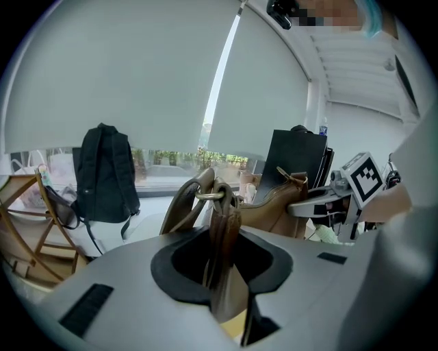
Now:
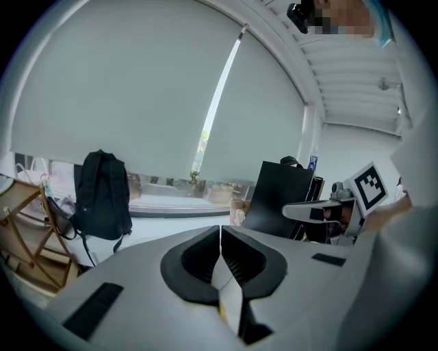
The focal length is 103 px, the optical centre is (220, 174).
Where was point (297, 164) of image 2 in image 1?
[309, 132]
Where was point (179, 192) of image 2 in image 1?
[186, 172]
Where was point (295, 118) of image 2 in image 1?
[299, 94]
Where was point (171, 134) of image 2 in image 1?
[176, 105]
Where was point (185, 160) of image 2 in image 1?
[192, 131]
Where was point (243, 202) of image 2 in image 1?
[253, 176]
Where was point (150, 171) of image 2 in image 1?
[155, 146]
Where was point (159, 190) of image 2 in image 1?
[165, 170]
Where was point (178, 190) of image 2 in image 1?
[184, 169]
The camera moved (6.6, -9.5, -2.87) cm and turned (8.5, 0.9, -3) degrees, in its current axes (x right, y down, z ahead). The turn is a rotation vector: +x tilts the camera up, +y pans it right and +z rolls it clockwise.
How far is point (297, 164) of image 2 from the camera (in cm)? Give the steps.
In image 1: (309, 132)
Lens distortion: too large to triangulate
Estimated depth ≈ 61.1 cm
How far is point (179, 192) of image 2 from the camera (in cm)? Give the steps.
In image 1: (186, 172)
Lens distortion: small
Without the rotation = (186, 172) rotated by (-8.5, -0.9, 3) degrees = (184, 186)
Parallax in y = 186 - 192 = -6 px, too small to triangulate
Estimated depth ≈ 113.1 cm
